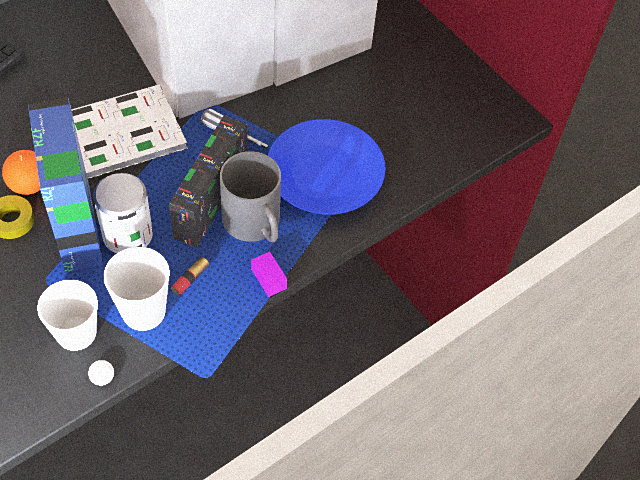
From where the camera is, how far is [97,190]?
142.2cm

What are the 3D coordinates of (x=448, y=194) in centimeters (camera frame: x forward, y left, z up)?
(160.7, -20.4, 7.2)

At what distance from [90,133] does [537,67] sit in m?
0.72

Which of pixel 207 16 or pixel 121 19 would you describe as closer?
pixel 207 16

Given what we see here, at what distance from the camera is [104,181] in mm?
1431

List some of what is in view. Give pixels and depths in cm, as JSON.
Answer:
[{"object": "cup", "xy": [138, 283], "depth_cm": 143.8}, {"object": "box", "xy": [65, 183], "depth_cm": 130.7}]

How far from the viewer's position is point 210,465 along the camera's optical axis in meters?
2.24

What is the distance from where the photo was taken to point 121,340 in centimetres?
142.2

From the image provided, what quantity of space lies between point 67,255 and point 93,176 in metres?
0.18

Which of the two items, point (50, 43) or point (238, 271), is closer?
point (238, 271)

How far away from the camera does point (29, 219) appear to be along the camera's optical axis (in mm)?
1500

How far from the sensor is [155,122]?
161.4 cm

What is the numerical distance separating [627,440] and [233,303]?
4.104ft

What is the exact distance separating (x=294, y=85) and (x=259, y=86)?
6.0 centimetres

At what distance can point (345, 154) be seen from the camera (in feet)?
5.29

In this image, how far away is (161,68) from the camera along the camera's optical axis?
63.19 inches

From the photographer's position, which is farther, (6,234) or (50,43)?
(50,43)

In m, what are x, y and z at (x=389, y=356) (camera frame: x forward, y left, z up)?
(0.807, -0.055, -0.093)
